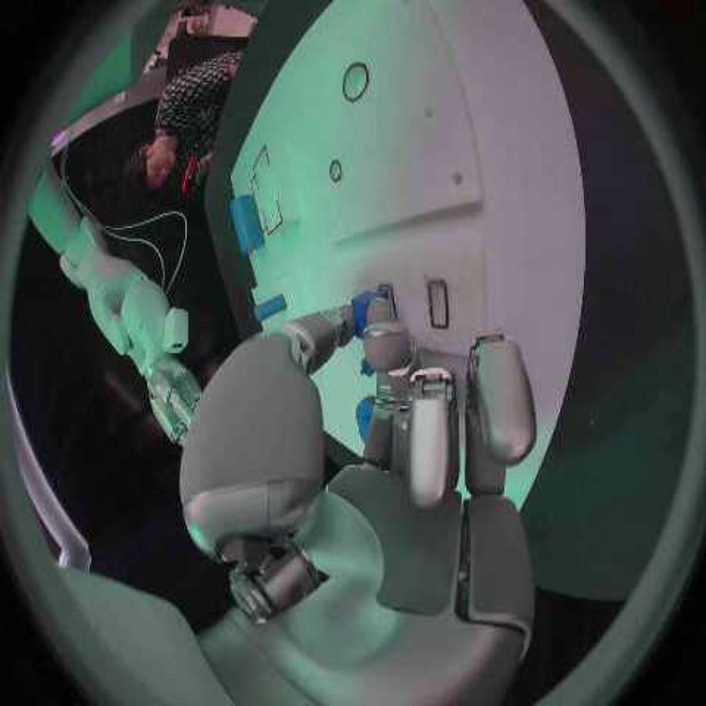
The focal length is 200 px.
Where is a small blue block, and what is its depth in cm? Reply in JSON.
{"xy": [243, 212], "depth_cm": 21.2}
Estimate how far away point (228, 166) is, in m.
0.260
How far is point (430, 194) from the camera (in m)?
0.087
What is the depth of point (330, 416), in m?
0.305
